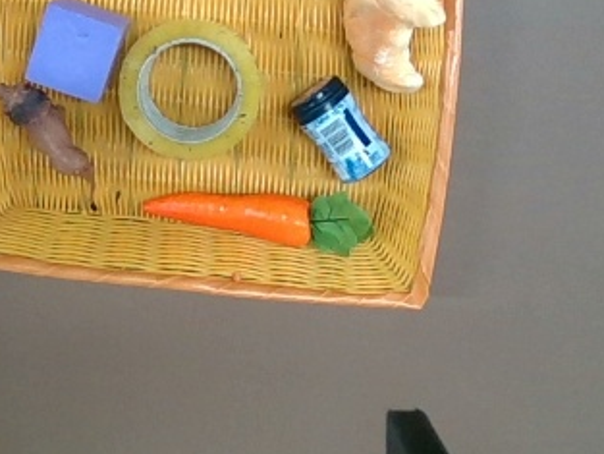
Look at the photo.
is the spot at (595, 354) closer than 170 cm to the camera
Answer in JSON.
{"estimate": true}

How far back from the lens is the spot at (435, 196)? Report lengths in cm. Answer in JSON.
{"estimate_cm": 59.6}

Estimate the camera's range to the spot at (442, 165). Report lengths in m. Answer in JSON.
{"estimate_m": 0.586}

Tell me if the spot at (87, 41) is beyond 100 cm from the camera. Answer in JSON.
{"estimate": false}

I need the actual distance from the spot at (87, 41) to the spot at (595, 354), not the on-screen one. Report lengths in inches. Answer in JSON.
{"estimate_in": 20.3}

